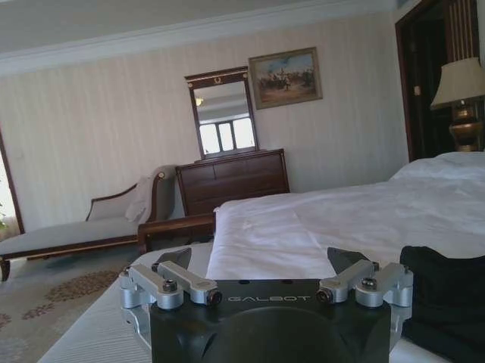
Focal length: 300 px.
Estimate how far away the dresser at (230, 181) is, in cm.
321.8
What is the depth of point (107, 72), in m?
3.506
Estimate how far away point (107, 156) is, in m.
3.615
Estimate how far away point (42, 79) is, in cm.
350.5
